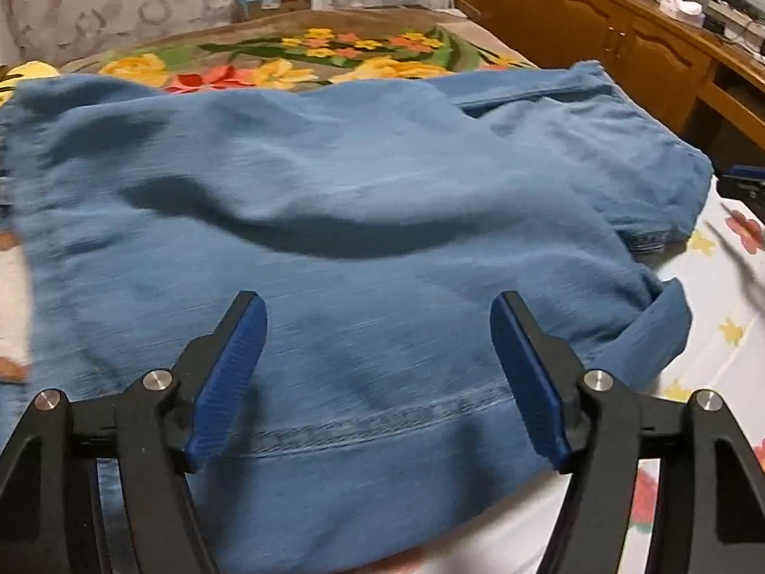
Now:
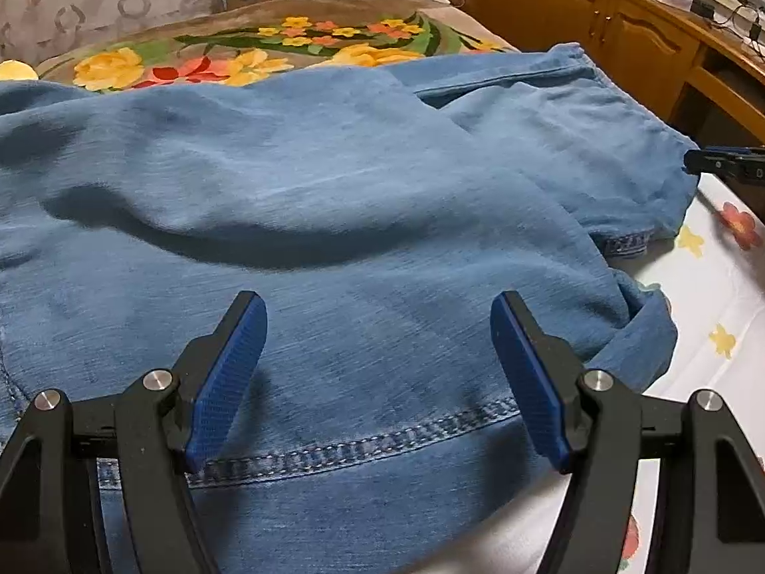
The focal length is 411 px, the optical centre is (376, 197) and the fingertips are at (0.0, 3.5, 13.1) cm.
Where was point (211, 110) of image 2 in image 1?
[279, 113]
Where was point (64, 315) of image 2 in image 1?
[150, 296]
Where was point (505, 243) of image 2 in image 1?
[546, 237]
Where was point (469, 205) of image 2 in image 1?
[517, 203]
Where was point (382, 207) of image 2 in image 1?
[442, 204]
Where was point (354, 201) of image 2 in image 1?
[416, 199]
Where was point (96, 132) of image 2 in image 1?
[179, 126]
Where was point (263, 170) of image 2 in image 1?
[331, 169]
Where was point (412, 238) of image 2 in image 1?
[469, 231]
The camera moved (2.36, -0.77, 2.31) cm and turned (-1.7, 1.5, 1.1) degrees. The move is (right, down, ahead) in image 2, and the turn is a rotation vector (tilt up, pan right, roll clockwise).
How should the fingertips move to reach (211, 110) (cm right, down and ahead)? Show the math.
Match in image 1: (279, 113)
Lens distortion: too large to triangulate
Depth ≈ 19.1 cm
Right of the camera ≈ -8.3 cm
Down from the camera ≈ -4.4 cm
Offset = (right, down, depth) − fingertips = (-8.3, -4.4, 19.1) − (0.0, 3.5, 13.1) = (-8.3, -7.9, 6.0) cm
Between the fingers? no
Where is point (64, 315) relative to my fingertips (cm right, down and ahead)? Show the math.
Match in image 1: (150, 296)
Lens distortion: too large to triangulate
Depth ≈ 11.2 cm
Right of the camera ≈ -11.2 cm
Down from the camera ≈ 4.2 cm
Offset = (right, down, depth) − fingertips = (-11.2, 4.2, 11.2) − (0.0, 3.5, 13.1) = (-11.2, 0.7, -1.9) cm
Between the fingers? no
